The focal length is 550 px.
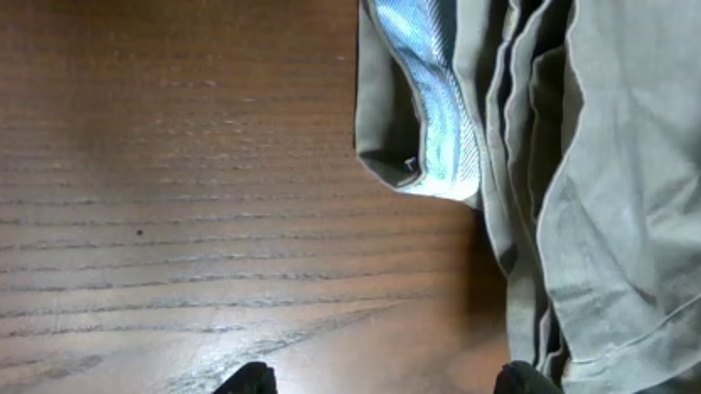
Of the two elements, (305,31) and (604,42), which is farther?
(604,42)

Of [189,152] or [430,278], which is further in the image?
[430,278]

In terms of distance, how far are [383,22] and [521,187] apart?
94mm

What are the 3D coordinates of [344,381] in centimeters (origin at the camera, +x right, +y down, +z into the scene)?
(-0.2, 7.6, 22.6)

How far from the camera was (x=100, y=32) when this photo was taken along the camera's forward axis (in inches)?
6.84

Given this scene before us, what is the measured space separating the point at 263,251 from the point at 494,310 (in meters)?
0.11

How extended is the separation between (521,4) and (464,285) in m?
0.12

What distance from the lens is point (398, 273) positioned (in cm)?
22.4

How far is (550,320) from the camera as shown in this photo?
243mm

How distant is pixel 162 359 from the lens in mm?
199

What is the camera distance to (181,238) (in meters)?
0.19

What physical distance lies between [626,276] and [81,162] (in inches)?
9.49

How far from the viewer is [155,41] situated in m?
0.18

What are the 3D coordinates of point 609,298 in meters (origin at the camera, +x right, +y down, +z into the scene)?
(0.125, 0.049, 0.255)

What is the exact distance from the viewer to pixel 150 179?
0.19m

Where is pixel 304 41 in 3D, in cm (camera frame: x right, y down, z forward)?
(-1.6, -5.5, 19.4)

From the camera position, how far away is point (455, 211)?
228 mm

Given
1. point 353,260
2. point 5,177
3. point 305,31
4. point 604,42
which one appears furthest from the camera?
point 604,42

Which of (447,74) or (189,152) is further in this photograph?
(447,74)

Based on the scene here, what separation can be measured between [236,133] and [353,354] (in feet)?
0.33

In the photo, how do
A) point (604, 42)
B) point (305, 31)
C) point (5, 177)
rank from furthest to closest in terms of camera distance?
point (604, 42) > point (305, 31) > point (5, 177)

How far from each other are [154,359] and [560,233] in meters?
0.17

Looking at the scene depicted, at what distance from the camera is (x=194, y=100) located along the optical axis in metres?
0.19
